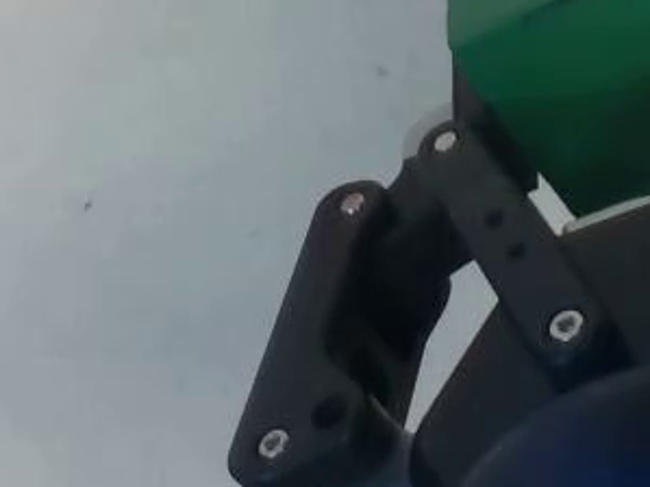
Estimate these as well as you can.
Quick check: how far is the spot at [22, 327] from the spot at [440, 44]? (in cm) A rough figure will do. Approx. 20 centimetres
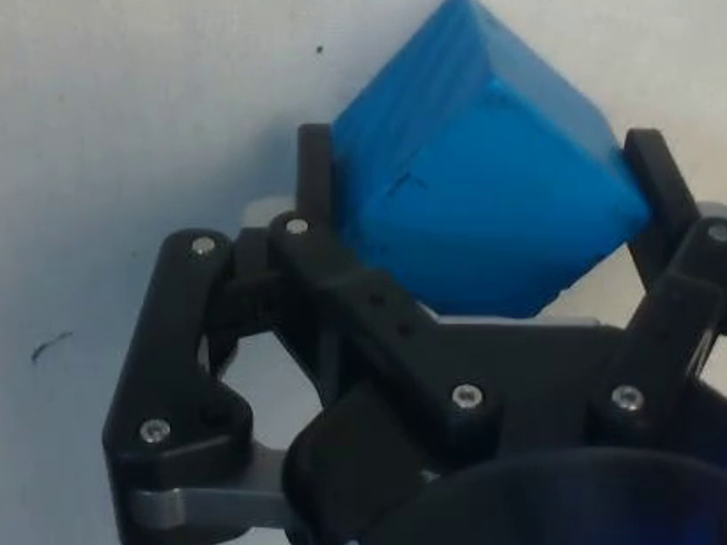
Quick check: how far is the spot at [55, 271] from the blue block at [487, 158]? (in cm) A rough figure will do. Approx. 13 centimetres
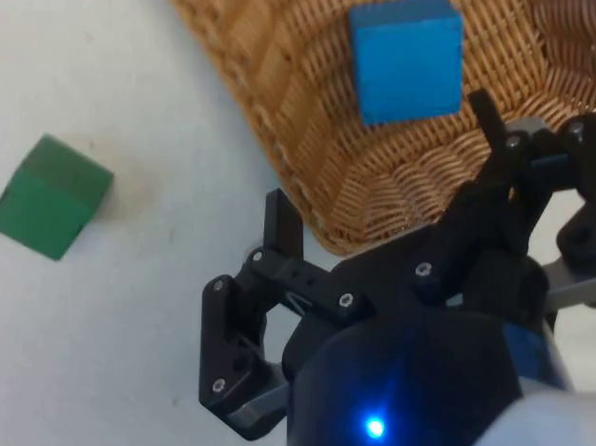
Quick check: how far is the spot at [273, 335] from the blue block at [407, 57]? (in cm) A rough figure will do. Approx. 27 centimetres
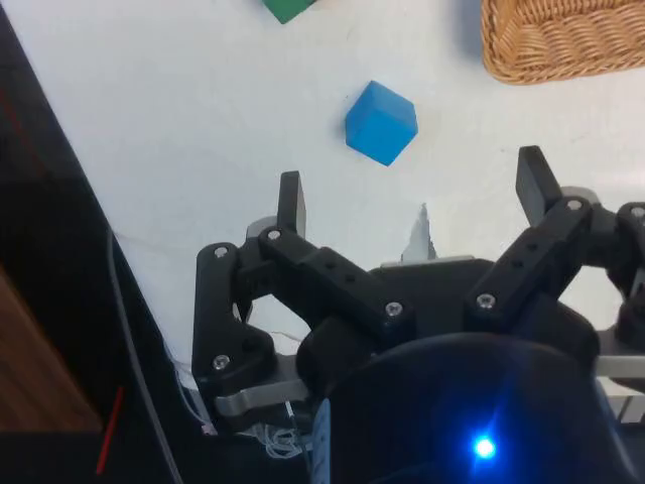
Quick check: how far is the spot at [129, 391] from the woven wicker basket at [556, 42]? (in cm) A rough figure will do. Approx. 100 centimetres
